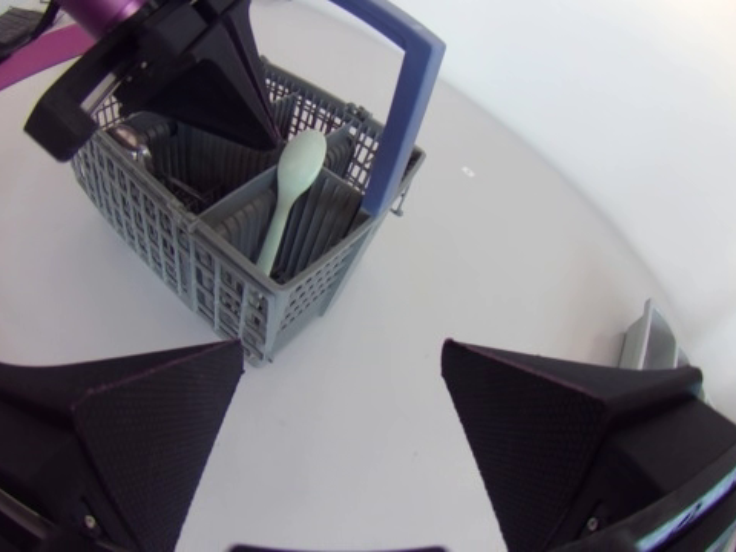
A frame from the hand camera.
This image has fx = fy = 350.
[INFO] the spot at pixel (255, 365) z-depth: 22.3 centimeters
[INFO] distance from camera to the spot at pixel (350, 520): 18.9 centimeters
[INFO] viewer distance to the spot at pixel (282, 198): 18.7 centimeters
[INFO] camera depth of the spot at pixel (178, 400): 6.4 centimeters
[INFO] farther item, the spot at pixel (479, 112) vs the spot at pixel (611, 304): the spot at pixel (479, 112)
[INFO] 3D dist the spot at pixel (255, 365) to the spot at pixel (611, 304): 48.2 centimeters
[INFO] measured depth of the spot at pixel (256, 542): 16.2 centimeters
